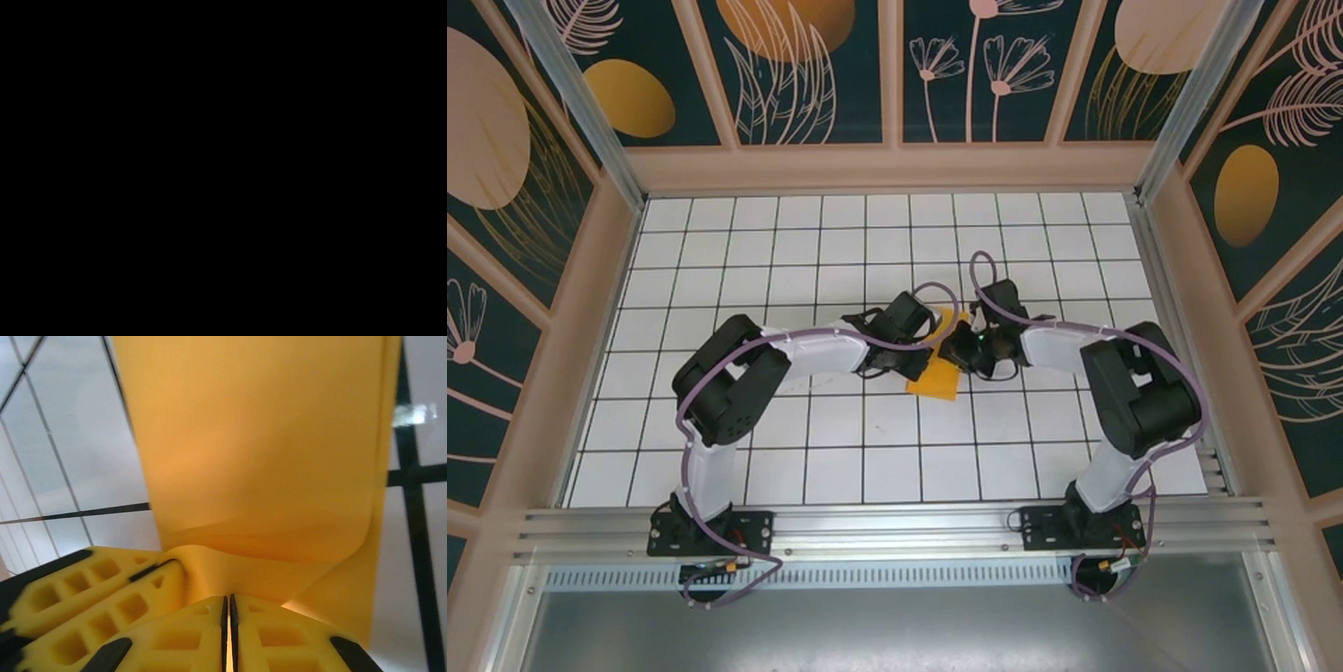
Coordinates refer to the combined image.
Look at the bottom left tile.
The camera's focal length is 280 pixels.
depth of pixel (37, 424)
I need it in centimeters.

19.3

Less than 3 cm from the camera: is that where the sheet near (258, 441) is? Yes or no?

No

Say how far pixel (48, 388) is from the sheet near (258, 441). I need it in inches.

5.9

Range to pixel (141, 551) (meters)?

0.125

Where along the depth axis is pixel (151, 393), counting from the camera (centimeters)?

10.6

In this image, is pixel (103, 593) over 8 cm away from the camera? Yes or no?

Yes

